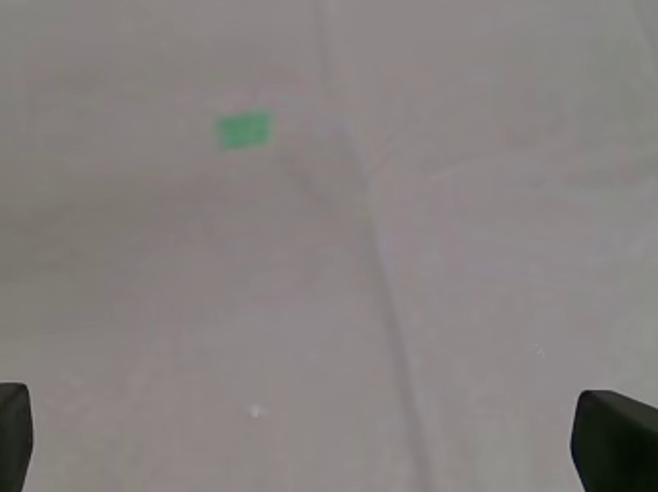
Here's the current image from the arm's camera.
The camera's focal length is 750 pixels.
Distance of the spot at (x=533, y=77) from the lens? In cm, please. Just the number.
42.4
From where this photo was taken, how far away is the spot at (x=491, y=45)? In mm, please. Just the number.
431
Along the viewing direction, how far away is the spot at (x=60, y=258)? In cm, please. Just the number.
36.6
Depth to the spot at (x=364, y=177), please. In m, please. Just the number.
0.394
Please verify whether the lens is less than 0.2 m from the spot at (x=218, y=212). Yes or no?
No
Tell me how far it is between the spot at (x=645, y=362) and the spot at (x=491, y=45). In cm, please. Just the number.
18.8
